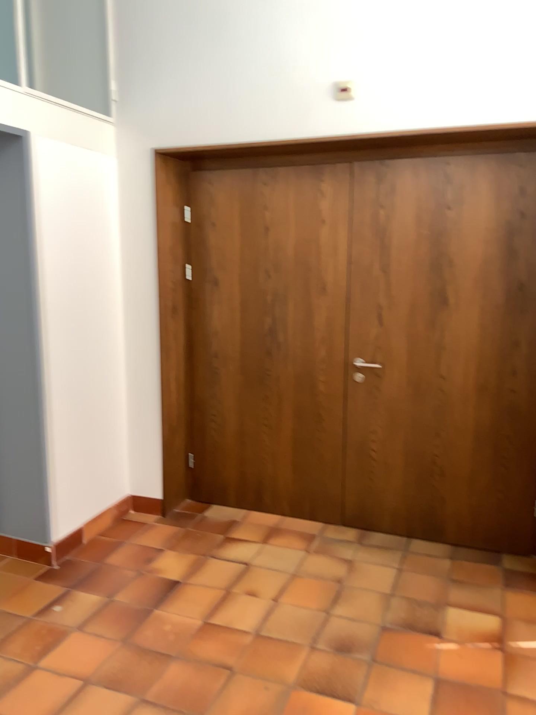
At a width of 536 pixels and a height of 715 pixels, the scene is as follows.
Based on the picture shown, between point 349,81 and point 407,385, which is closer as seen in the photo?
point 349,81

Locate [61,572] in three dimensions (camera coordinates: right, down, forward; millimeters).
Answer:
(-1043, 1131, 3004)

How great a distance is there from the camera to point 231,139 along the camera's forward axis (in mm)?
3162

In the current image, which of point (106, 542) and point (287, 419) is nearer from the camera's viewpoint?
point (106, 542)

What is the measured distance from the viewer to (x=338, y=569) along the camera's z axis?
120 inches

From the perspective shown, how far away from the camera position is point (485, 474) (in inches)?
127

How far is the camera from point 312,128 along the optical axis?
119 inches

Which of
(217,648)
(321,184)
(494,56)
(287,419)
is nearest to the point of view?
(217,648)

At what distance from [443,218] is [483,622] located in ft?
6.42

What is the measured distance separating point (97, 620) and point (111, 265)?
6.39 ft

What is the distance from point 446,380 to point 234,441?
136cm

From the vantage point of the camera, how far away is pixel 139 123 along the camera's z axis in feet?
11.0

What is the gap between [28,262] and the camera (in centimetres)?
289

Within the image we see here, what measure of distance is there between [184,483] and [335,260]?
1753 mm

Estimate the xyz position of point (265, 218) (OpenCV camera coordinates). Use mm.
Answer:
(-10, -767, 3447)

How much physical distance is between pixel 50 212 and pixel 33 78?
1.07m

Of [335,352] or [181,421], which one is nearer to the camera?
[335,352]

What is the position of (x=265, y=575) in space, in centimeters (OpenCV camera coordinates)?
(-1, 114, 299)

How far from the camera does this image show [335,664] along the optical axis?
7.70 ft

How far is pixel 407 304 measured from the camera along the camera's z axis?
10.6 feet

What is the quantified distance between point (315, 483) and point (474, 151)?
6.75 feet

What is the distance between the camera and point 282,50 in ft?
9.91

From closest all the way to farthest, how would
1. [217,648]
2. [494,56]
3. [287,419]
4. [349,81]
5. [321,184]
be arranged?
[217,648] < [494,56] < [349,81] < [321,184] < [287,419]
